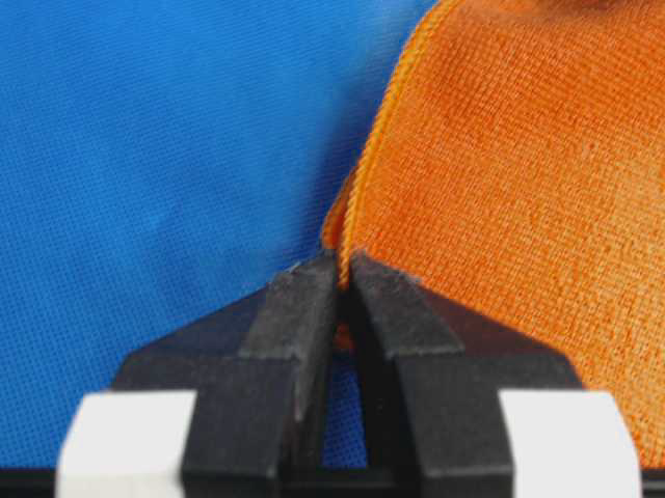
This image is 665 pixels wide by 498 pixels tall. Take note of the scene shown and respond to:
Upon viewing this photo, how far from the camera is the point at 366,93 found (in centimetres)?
18.1

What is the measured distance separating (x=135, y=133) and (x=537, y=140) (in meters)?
0.108

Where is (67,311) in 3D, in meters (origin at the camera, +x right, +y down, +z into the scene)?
(-0.061, 0.016, 0.158)

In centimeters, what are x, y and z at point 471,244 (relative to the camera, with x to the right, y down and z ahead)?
(3.9, 0.0, 17.2)

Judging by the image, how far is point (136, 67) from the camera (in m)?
0.183

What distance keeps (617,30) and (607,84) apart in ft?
0.052

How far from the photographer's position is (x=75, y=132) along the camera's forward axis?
17.5 centimetres

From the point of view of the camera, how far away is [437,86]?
181mm

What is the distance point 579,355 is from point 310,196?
79 millimetres

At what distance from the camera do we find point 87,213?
16.7 cm

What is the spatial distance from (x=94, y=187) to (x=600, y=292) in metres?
0.132

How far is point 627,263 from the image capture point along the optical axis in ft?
0.556

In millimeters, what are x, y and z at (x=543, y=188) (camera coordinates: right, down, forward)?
(59, -15, 175)

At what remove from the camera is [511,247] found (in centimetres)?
17.1

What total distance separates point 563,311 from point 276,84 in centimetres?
9.7

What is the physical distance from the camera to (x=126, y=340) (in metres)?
0.156

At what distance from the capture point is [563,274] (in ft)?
0.555

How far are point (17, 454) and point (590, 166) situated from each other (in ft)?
0.517
